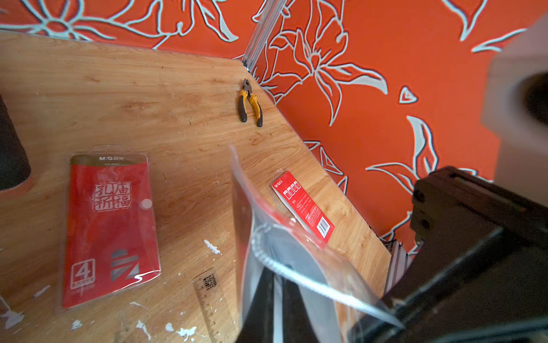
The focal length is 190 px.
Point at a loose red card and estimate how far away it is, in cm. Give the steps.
Pixel: (302, 207)
Endpoints: (277, 177), (329, 239)
Size in the image = √((329 - 277)² + (239 - 177)²) = 81 px
Actual size ≈ 16.5 cm
Depth = focal length × actual size / size in the image = 190 × 16.5 / 81 = 38.7 cm
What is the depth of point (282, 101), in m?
0.667
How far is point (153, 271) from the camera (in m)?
0.220
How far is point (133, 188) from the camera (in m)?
0.253
